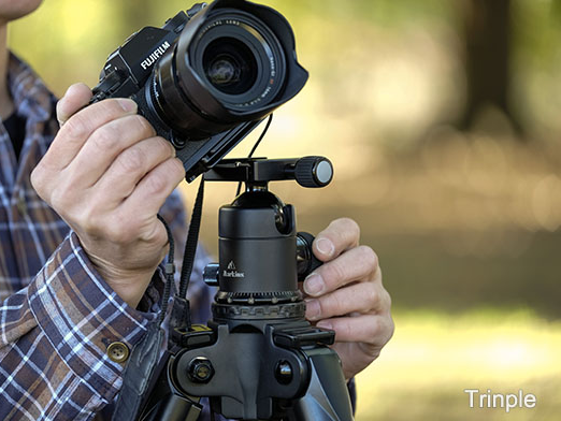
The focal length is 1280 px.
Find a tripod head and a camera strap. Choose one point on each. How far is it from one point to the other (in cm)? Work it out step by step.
Tripod head: pixel (262, 241), depth ≈ 76.2 cm
Camera strap: pixel (186, 272), depth ≈ 80.6 cm
Gap in the image plane ≈ 5.1 cm
Depth gap = 80.6 - 76.2 = 4.4 cm
Distance = √(gap in the image plane² + depth gap²) = √(5.1² + 4.4²) = 6.7 cm
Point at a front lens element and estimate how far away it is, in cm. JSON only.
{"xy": [230, 66], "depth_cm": 74.0}
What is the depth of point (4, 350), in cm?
80.4
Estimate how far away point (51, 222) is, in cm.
99.8
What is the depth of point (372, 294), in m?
0.87
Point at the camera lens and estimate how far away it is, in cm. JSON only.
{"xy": [239, 60], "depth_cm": 74.1}
